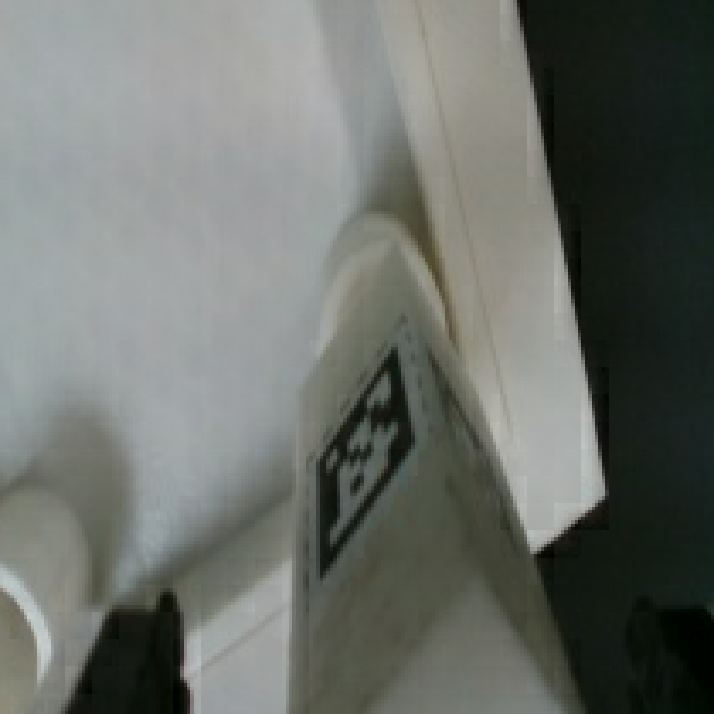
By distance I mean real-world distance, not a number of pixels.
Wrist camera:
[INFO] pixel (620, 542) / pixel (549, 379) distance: 63 millimeters
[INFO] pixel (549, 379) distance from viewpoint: 136 millimeters
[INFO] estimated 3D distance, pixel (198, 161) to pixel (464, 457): 100 millimeters
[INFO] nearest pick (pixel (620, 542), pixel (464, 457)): pixel (464, 457)
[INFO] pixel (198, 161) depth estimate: 150 millimeters
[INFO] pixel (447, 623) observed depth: 61 millimeters
